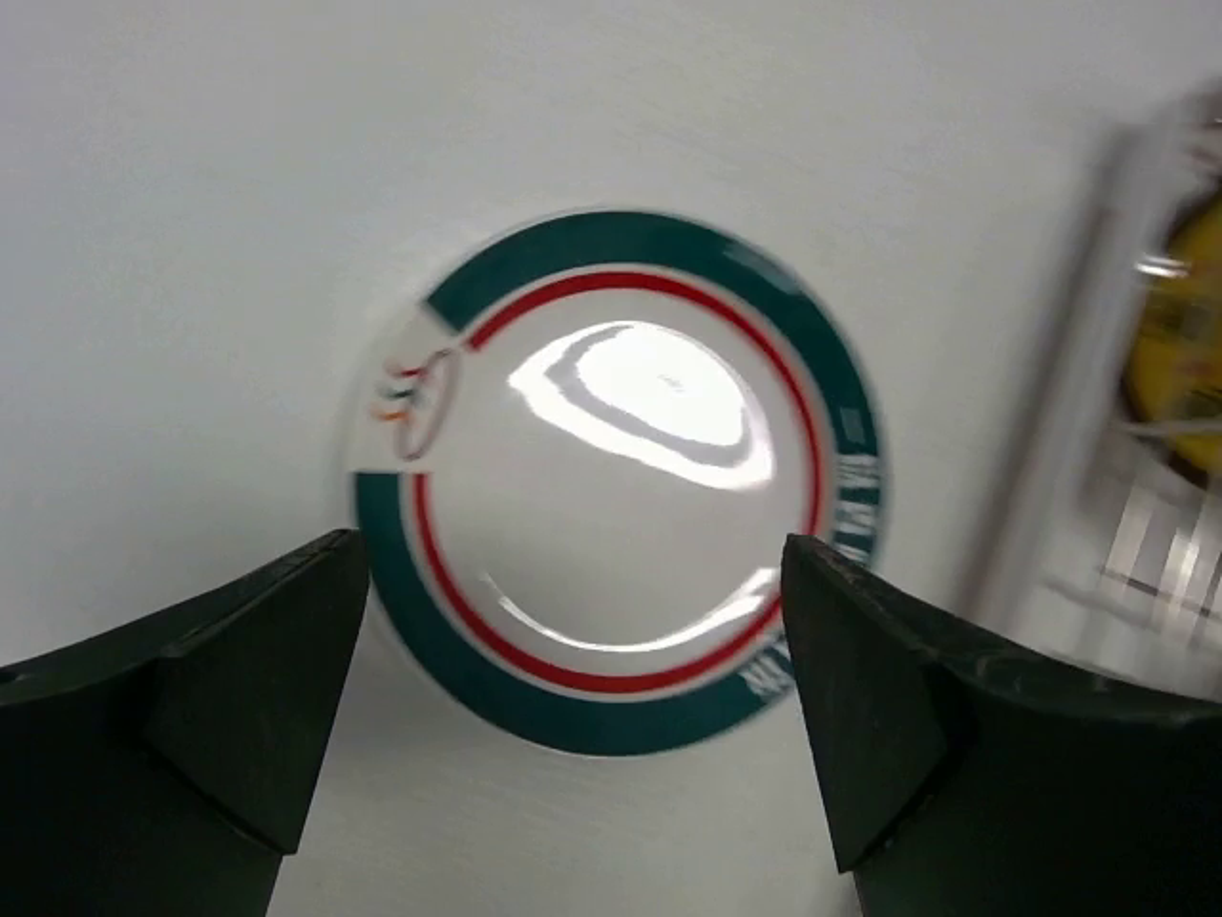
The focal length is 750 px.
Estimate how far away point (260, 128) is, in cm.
27.4
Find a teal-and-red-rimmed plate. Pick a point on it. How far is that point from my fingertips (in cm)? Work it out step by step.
Where the fingertips would meet: pixel (569, 550), depth ≈ 14.9 cm
Teal-and-red-rimmed plate: pixel (621, 478), depth ≈ 29.7 cm
Ahead = object depth - fingertip depth = 29.7 - 14.9 = 14.8 cm
Right of the fingertips ≈ 1.5 cm
Down from the fingertips ≈ -1.2 cm
Distance = √(ahead² + right² + down²) = √(14.8² + 1.5² + (-1.2)²) = 14.9 cm
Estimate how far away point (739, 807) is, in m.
0.306
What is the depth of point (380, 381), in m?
0.281
